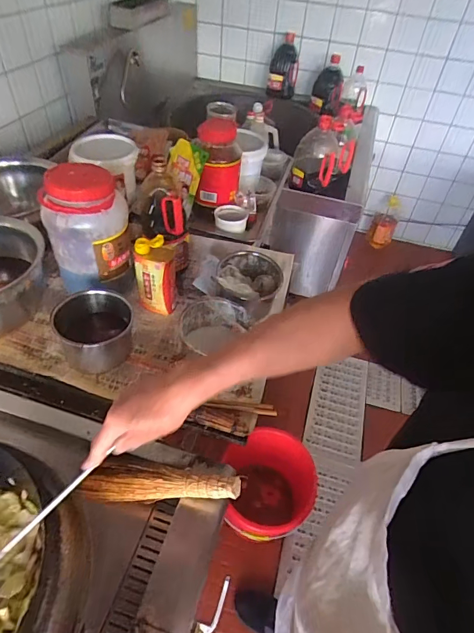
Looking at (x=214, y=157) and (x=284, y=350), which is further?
(x=214, y=157)

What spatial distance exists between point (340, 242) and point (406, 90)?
132.6cm

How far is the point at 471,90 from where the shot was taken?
216.4 cm

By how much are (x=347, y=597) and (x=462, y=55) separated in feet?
8.517

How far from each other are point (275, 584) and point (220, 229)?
115.1 cm

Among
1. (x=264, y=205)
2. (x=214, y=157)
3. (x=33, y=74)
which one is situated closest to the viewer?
(x=214, y=157)

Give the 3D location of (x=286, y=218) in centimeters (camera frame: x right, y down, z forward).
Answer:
(20.5, -40.5, 161.4)

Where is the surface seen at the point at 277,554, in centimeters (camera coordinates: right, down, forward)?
(13.6, 80.7, 132.6)

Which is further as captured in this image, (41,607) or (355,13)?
(355,13)

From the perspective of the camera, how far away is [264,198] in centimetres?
125.0

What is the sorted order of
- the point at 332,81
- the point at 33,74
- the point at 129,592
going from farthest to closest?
the point at 332,81
the point at 33,74
the point at 129,592

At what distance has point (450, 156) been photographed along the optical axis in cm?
242.6

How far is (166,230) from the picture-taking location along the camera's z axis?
98.3 centimetres

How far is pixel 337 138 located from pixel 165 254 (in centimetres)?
114.4

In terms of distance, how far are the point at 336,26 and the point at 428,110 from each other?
69.7cm

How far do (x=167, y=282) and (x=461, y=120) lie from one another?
230.3 cm

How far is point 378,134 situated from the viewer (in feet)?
7.642

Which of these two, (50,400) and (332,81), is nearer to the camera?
(50,400)

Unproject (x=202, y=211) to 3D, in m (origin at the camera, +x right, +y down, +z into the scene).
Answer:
(-0.108, -0.332, 1.234)

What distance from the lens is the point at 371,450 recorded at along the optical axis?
1687mm

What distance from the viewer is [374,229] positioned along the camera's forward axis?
274.2cm

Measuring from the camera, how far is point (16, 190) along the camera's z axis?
114.1cm

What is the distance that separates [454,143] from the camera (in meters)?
2.370
